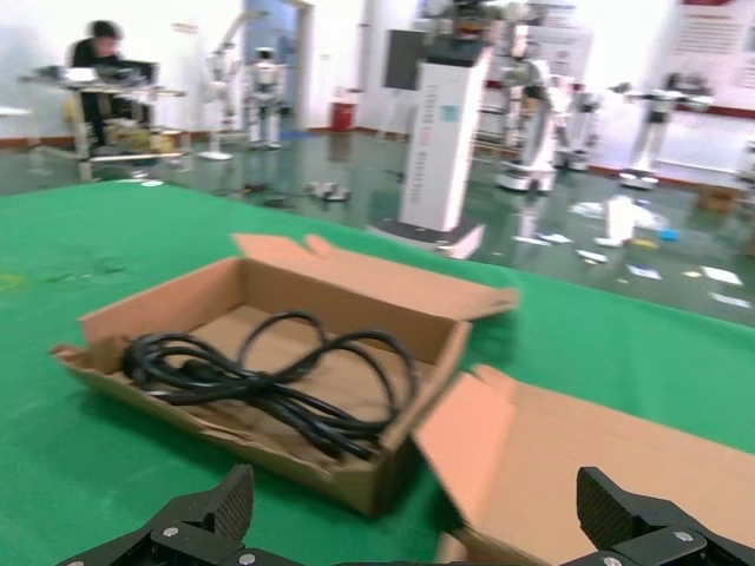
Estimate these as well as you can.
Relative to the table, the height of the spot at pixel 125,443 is 0 mm.
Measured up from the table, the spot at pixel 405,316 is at 40 mm.
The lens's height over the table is 239 mm.
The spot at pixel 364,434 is 21 mm above the table.
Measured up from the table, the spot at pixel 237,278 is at 30 mm.
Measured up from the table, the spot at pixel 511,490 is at 44 mm.
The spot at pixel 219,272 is 44 mm above the table.
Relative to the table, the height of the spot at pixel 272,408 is 23 mm.
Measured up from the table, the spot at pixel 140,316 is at 37 mm.
